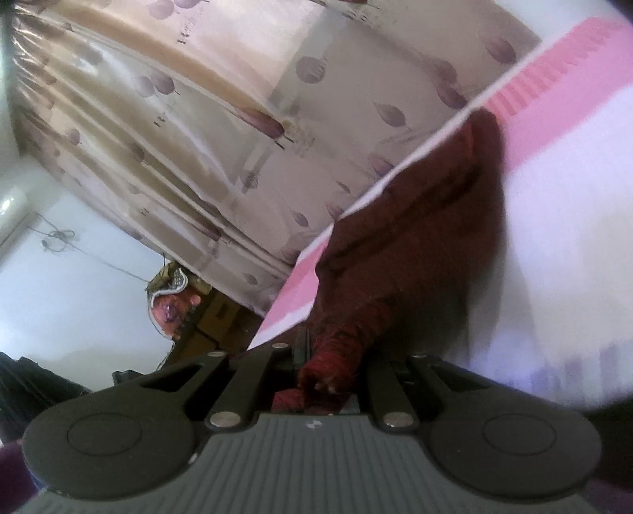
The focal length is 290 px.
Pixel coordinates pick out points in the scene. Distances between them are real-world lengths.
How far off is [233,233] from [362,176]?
54.3 centimetres

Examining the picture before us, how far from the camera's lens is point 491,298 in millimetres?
219

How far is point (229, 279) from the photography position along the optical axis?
1410 millimetres

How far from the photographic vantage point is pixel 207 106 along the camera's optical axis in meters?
0.80

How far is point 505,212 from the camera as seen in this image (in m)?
0.26

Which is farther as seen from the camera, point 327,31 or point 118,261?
point 118,261

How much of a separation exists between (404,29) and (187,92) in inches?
27.90

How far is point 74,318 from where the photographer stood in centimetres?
135.1

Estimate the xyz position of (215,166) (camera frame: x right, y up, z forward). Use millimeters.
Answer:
(-330, 340, 958)

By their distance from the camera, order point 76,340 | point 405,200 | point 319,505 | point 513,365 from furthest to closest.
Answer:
1. point 76,340
2. point 405,200
3. point 513,365
4. point 319,505

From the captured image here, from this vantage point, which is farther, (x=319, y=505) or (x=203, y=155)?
(x=203, y=155)

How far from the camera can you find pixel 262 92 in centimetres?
69.3

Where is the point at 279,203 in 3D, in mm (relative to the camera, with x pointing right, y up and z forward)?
(-106, 205, 998)

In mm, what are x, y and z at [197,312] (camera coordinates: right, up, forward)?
(-543, -239, 1339)

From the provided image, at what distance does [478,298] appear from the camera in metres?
0.23

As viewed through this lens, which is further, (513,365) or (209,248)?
(209,248)

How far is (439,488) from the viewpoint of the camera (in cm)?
3.4

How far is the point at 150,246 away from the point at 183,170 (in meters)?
0.74

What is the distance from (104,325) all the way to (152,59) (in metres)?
1.50

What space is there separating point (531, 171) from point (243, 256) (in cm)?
105.2

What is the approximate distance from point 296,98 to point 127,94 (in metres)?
0.71

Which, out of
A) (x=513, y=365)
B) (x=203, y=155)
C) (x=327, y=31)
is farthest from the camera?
(x=203, y=155)

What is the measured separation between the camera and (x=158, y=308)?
136.8 cm
